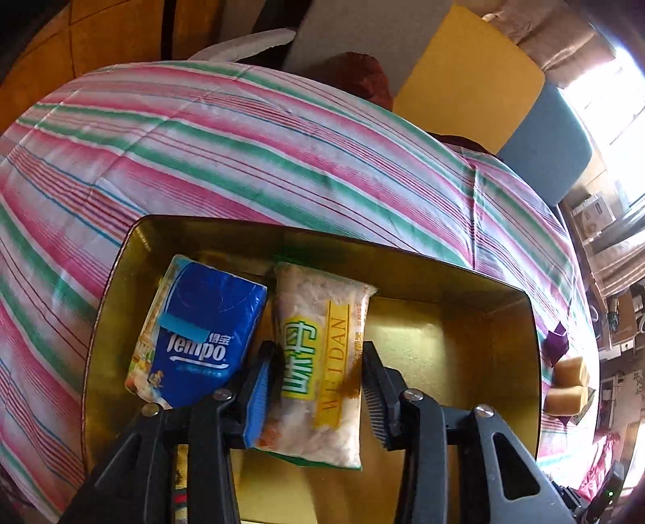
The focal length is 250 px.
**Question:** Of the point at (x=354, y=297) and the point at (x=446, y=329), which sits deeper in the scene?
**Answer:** the point at (x=446, y=329)

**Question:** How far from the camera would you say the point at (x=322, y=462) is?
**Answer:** ~9.3 cm

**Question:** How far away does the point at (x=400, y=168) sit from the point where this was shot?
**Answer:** ~23.7 cm

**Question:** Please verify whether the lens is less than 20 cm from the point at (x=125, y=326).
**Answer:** yes

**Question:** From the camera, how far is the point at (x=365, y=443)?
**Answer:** ~13.0 cm

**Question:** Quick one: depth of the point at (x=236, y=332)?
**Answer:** ~10.3 cm

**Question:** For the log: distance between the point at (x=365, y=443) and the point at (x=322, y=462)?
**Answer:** ~5.0 cm

